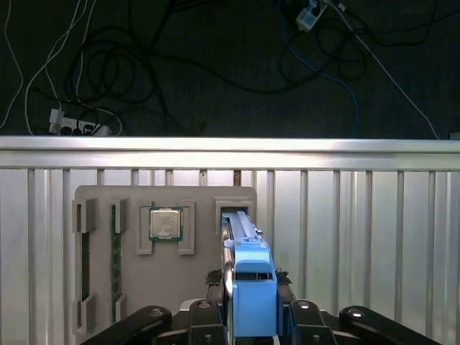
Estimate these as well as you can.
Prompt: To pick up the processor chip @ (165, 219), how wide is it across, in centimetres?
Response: 3.4 centimetres

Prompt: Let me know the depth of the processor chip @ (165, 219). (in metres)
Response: 0.311 metres

